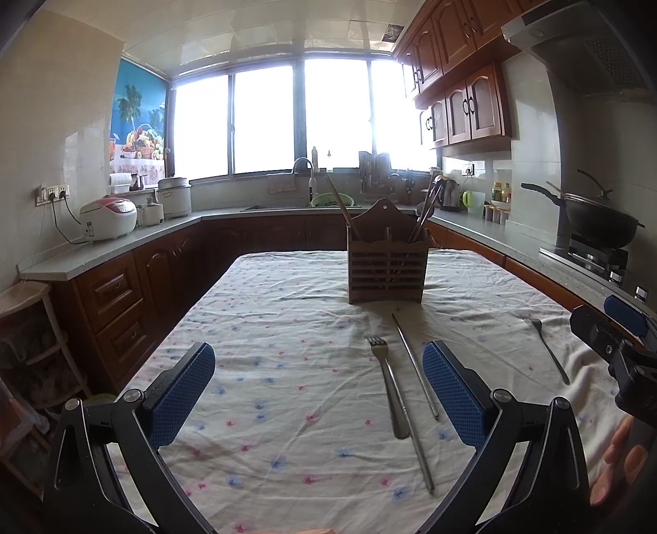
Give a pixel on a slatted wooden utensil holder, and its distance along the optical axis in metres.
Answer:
(386, 263), 0.433 metres

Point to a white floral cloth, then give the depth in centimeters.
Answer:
(288, 370), 29.1 centimeters

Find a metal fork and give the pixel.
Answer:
[391, 384]

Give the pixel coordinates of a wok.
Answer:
(596, 222)

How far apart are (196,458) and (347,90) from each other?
2577 millimetres

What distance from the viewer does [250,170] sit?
219.4cm

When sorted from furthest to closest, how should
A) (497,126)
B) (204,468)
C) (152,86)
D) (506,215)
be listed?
1. (152,86)
2. (506,215)
3. (497,126)
4. (204,468)

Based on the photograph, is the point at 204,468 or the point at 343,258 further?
the point at 343,258

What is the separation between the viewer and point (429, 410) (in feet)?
0.701

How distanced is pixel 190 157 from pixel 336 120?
57.48 inches

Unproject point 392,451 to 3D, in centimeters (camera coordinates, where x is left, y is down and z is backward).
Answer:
(-6.7, 16.0, -17.4)

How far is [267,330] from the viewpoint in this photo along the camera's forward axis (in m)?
0.377

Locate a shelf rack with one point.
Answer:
(29, 349)

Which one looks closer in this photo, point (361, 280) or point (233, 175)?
point (361, 280)

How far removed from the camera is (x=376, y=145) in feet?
6.812

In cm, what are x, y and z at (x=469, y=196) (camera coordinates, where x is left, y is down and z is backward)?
(-93.7, -44.8, -129.6)

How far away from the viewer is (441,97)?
1.324 meters

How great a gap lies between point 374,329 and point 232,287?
1.071ft

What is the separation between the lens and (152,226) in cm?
127.3

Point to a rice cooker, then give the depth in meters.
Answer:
(109, 218), 0.908 meters

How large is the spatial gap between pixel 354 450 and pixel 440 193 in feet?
5.725

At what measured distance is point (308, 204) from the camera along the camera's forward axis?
6.420 ft

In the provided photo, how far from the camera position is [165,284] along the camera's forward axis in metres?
1.179
